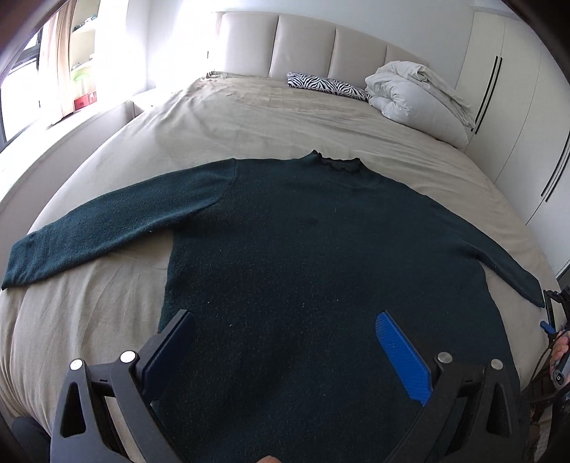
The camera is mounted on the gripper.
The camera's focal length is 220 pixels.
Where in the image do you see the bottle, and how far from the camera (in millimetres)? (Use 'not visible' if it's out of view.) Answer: not visible
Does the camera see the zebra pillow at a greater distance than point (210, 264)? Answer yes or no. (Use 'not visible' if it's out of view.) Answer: Yes.
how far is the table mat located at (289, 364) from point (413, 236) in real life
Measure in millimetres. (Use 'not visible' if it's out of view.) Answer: not visible
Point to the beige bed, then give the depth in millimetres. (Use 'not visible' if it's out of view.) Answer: (257, 118), 584mm
